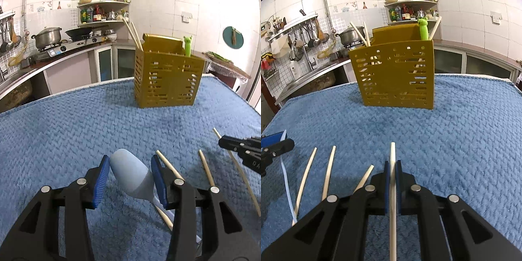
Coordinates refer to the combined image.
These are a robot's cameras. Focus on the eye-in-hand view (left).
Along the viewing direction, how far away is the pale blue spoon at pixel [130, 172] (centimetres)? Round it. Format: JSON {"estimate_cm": 11}
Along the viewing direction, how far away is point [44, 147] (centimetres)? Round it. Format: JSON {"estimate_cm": 20}
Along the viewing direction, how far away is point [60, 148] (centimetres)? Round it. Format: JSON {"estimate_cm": 20}
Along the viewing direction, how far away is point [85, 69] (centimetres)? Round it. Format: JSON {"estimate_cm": 108}
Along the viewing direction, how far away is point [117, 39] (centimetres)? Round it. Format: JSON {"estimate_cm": 150}
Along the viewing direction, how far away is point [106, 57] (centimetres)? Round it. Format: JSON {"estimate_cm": 121}
